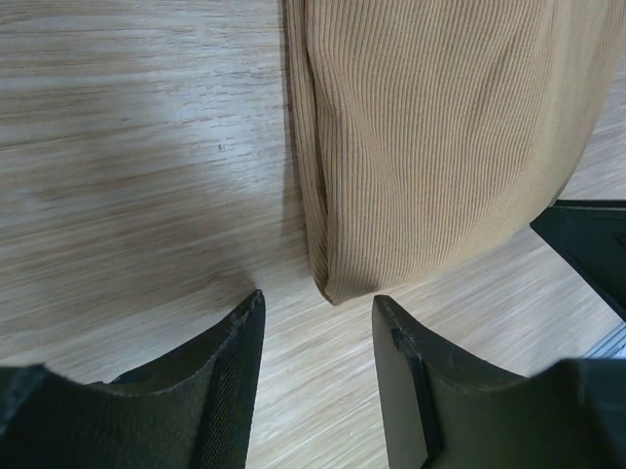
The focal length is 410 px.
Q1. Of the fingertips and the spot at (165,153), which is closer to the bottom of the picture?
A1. The fingertips.

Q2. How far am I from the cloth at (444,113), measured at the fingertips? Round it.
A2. Approximately 8cm.

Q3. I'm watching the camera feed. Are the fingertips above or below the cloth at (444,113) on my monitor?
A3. Below.

